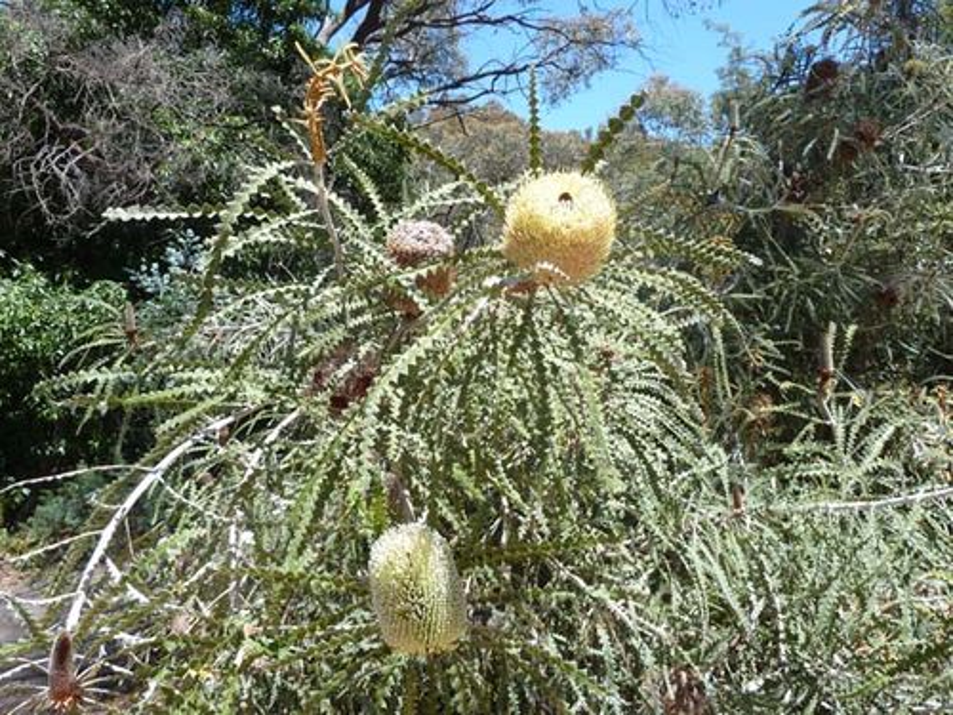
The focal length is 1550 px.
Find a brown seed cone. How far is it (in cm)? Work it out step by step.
Position in the image: (63, 675)
Endpoints: (61, 633), (65, 712)
Span in the image = √((65 - 61)² + (712 - 633)²) = 79 px
Real span ≈ 6.6 cm
Distance from the camera = focal length × real span / span in the image = 1550 × 6.6 / 79 = 129.5 cm
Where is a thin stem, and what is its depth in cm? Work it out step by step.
Position in the image: (328, 220)
Endpoints: (315, 163), (342, 279)
Span in the image = √((342 - 315)² + (279 - 163)²) = 119 px
Real span ≈ 11.1 cm
Distance from the camera = focal length × real span / span in the image = 1550 × 11.1 / 119 = 144.6 cm
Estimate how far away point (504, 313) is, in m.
1.449
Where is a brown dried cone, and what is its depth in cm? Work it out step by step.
Position in the image: (418, 254)
Endpoints: (418, 315), (422, 222)
Span in the image = √((422 - 418)² + (315 - 222)²) = 93 px
Real span ≈ 8.9 cm
Distance from the camera = focal length × real span / span in the image = 1550 × 8.9 / 93 = 148.3 cm
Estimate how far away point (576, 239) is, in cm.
129.0
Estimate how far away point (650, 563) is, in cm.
192.9
